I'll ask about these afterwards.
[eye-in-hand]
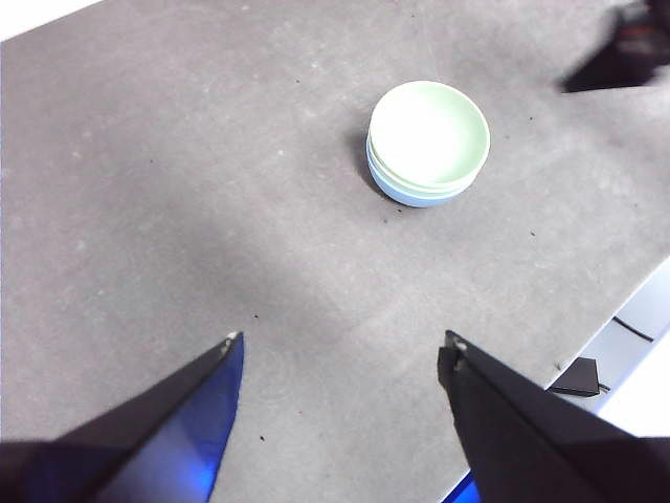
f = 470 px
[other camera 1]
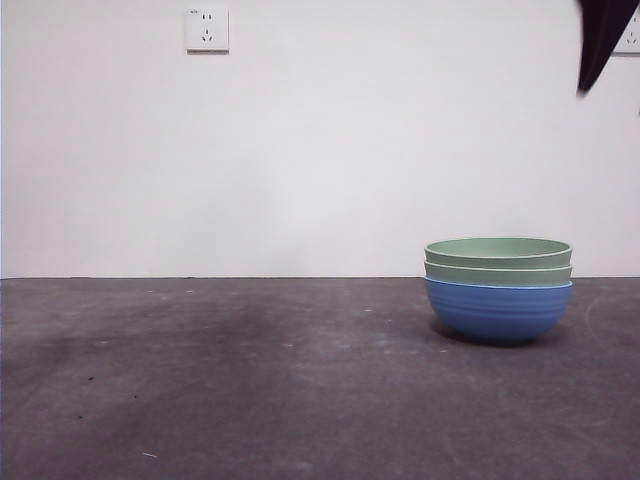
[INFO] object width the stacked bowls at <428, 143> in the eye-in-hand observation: 15.2 centimetres
